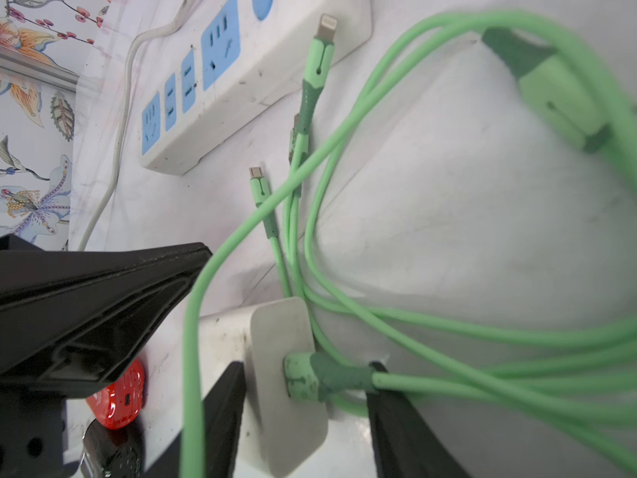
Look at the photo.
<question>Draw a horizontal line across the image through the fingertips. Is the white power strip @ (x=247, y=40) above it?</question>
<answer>Yes.</answer>
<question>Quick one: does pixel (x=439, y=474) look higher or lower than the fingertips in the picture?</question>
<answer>Lower.</answer>
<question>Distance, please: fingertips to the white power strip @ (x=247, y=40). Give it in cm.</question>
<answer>About 13.6 cm.</answer>
